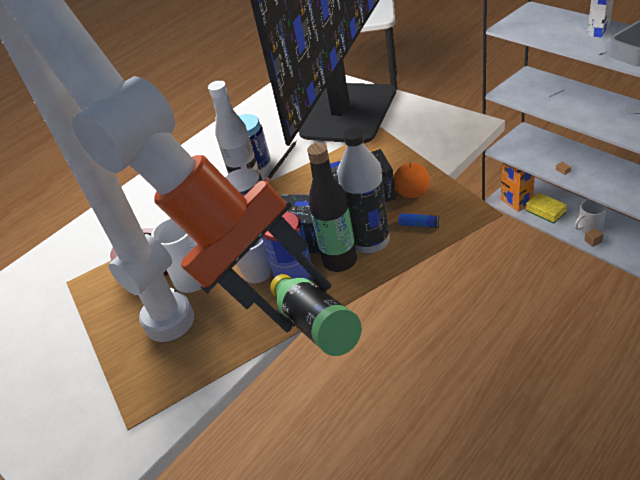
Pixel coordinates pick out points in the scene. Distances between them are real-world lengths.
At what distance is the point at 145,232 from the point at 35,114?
2.684 meters

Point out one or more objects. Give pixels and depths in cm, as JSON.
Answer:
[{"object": "monitor", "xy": [314, 59], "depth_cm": 120.3}, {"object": "bottle", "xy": [317, 314], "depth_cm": 66.7}]

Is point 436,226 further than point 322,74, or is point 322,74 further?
point 322,74

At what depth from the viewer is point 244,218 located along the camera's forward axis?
66.3 cm

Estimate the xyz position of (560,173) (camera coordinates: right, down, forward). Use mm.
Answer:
(772, -214, 2081)

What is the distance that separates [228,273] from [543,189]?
1.936 meters

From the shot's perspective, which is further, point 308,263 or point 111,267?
point 111,267

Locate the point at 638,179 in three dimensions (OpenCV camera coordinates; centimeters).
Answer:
(98.4, -18.7, 200.2)

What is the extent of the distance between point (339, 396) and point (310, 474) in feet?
0.809

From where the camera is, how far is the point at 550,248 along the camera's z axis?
2166 mm

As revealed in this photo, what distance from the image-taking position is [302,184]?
1.270 m

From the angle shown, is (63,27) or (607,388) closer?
(63,27)

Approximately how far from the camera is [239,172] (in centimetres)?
114.4

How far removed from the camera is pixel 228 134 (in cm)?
117.4

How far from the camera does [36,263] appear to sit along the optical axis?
1.232 m

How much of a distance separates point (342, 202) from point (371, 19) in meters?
1.807

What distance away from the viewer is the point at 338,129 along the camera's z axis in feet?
4.498

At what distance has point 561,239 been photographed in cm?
218.0
